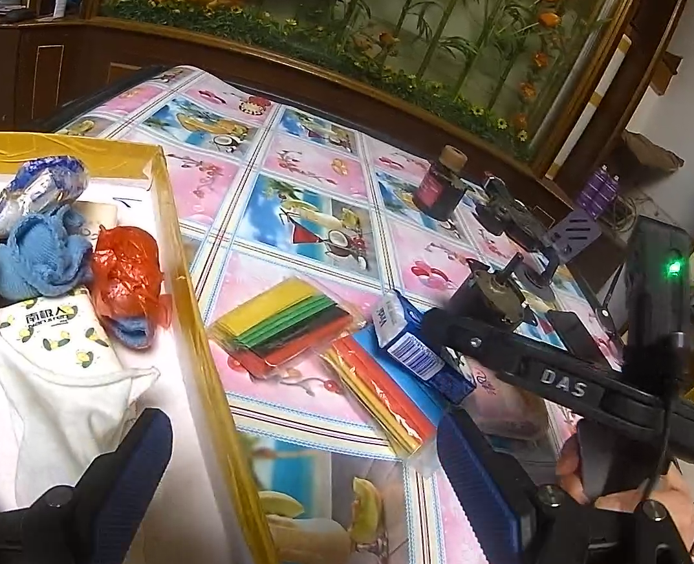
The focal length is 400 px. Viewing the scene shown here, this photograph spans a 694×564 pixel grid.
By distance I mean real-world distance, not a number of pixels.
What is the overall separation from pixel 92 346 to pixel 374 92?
1.285m

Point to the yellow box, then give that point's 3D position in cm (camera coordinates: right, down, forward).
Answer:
(184, 301), at (-8.1, 0.9, 18.8)

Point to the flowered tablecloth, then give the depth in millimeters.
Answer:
(307, 206), 394 millimeters

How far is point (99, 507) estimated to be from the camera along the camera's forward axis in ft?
0.195

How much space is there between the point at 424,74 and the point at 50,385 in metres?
1.484

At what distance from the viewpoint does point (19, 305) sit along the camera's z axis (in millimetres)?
143

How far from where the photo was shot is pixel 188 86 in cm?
51.5

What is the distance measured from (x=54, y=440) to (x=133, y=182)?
0.245 meters

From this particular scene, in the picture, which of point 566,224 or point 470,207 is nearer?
point 566,224

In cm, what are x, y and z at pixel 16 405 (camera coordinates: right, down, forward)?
(-11.2, 4.1, 9.6)

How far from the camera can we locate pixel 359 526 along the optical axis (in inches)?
6.81

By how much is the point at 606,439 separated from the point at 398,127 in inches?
51.14

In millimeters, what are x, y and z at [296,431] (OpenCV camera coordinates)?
(-26, 80, 202)

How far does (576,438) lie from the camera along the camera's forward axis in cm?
18.2

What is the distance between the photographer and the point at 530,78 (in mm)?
1305

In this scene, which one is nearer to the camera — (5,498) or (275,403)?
(5,498)

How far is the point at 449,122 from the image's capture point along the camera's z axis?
1360 mm

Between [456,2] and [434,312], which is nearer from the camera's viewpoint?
[434,312]

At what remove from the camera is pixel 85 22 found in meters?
0.929
